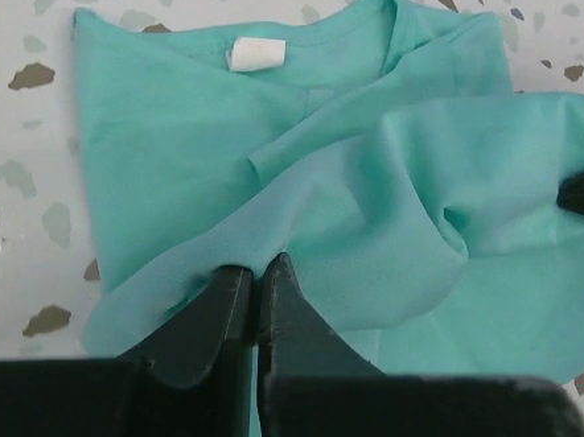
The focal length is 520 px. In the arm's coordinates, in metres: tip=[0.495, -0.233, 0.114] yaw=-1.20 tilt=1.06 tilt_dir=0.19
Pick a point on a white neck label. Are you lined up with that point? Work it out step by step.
White neck label: pixel (258, 54)
Spot straight below the gripper: (202, 266)
Gap right in the image ~ 0.021 m
Gap up in the image ~ 0.102 m
Image right, in the arm's axes = (cos(yaw), sin(yaw)) = (cos(-1.20), sin(-1.20)) = (0.362, -0.932)
Image up, in the arm's axes = (-sin(yaw), cos(yaw)) = (0.932, 0.362)
Move = gap right * image right + gap up * image up = 0.021 * (0.362, -0.932) + 0.102 * (0.932, 0.362) = (0.103, 0.017) m
Goal = tip + move = (0.495, -0.233) + (0.103, 0.017) = (0.598, -0.216) m
Length of the move = sqrt(0.103**2 + 0.017**2) = 0.104 m
Lined up (within 0.02 m)? 0.104 >= 0.02, so no
